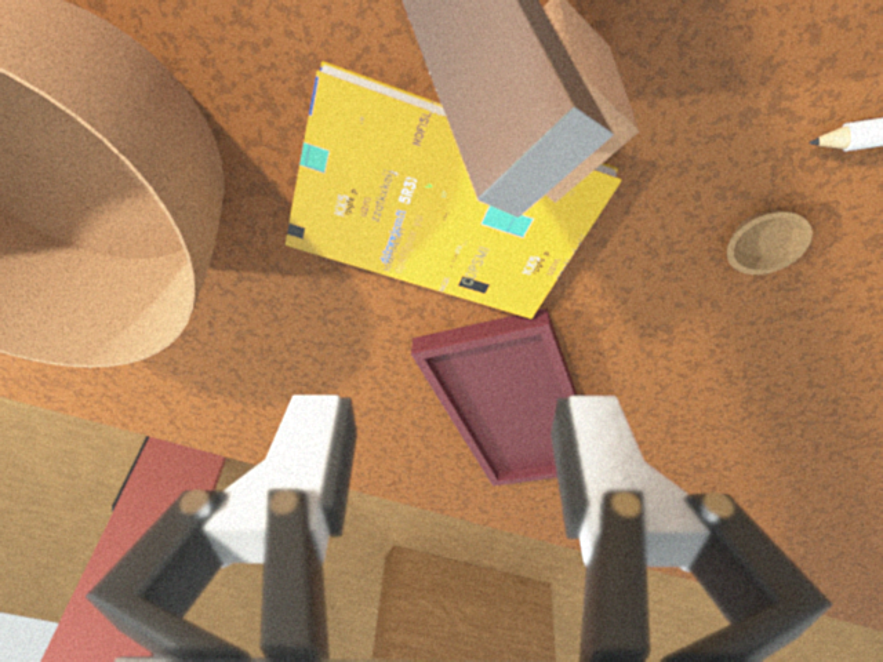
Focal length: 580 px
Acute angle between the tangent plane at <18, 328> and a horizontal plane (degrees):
85
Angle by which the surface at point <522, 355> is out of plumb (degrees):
90
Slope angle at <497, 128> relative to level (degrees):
66
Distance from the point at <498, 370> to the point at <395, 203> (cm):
20.3
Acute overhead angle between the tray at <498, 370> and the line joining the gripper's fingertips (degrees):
70
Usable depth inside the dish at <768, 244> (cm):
1.0
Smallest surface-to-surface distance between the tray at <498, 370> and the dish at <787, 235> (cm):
14.2
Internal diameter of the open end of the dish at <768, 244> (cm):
4.7
